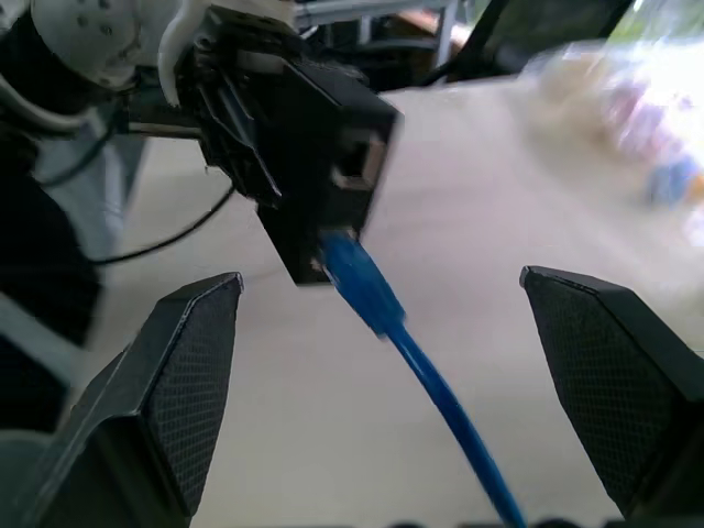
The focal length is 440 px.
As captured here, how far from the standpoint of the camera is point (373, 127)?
11.3 centimetres

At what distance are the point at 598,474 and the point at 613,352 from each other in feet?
0.07

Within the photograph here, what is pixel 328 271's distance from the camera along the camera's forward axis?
12.8 cm

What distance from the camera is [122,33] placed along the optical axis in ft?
0.70

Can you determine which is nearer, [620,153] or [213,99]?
[213,99]

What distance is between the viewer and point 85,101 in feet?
0.82

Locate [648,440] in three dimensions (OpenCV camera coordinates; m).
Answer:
(0.044, 0.026, 0.063)

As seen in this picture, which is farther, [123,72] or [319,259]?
[123,72]

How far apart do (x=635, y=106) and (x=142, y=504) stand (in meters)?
0.52

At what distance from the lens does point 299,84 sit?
0.402ft

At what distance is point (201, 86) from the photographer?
6.08 inches

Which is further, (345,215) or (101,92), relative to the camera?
(101,92)

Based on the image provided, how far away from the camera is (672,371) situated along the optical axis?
2.39 inches

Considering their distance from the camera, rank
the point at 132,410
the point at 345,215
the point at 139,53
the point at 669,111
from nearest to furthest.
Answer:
1. the point at 132,410
2. the point at 345,215
3. the point at 139,53
4. the point at 669,111

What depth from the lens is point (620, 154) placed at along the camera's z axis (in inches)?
17.13

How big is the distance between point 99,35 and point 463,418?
0.24 m

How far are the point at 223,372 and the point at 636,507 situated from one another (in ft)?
0.24

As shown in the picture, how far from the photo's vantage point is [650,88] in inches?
17.06

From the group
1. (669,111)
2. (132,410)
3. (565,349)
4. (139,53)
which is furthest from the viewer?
(669,111)

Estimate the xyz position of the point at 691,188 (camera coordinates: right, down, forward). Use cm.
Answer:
(30.0, -6.5, 37.3)

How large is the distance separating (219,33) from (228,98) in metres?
0.02

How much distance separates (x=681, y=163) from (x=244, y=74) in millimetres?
411

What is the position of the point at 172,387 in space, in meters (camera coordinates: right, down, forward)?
(-0.026, 0.018, 0.064)
